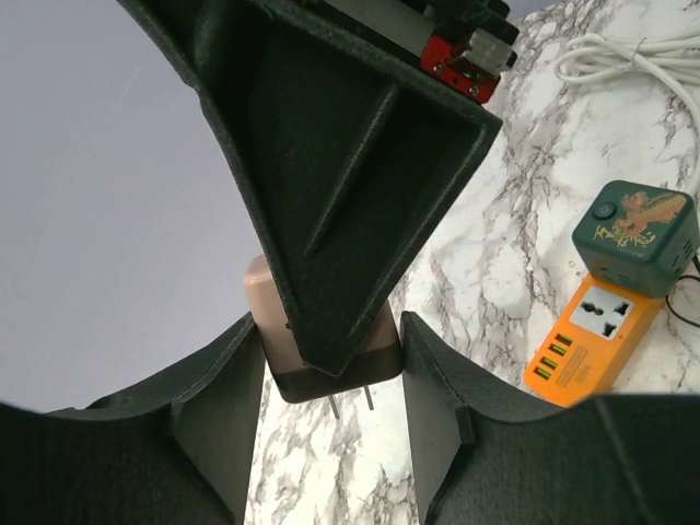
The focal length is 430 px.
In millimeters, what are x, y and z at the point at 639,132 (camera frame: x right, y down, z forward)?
(270, -127, 400)

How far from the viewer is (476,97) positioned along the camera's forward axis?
4.05 inches

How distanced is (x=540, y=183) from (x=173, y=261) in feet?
1.512

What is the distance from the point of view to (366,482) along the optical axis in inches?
16.62

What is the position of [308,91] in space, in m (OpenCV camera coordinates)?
(-0.010, -0.041, 0.099)

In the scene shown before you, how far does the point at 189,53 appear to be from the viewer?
0.285 feet

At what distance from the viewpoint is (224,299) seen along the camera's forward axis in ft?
2.064

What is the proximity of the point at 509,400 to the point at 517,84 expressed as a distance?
0.546 m

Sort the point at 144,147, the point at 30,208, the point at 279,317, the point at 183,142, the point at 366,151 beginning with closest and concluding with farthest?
1. the point at 366,151
2. the point at 279,317
3. the point at 30,208
4. the point at 144,147
5. the point at 183,142

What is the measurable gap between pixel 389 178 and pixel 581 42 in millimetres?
516

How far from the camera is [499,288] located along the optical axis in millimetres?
423

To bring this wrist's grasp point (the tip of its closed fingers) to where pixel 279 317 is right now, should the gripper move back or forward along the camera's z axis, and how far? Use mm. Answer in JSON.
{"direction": "back", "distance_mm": 20}

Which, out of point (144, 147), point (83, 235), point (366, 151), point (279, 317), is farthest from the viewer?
point (144, 147)

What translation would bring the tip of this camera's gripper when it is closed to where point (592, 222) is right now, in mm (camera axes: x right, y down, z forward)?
(174, -50, 149)

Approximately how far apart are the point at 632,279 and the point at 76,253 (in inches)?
21.49

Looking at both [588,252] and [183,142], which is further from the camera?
[183,142]

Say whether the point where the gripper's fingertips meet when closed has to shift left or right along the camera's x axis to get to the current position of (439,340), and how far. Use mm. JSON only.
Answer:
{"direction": "right", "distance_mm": 29}

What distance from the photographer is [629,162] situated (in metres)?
0.394

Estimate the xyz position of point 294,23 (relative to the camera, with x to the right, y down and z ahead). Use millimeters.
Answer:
(-12, -48, 84)

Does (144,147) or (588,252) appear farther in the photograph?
(144,147)

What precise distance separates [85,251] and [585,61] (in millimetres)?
609

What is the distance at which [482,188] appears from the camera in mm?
491

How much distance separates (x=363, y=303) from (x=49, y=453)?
0.273 ft

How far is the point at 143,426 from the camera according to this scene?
0.181ft

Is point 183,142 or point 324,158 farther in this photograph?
point 183,142

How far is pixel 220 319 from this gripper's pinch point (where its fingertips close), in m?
0.513

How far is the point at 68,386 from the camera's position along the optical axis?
1.573 feet
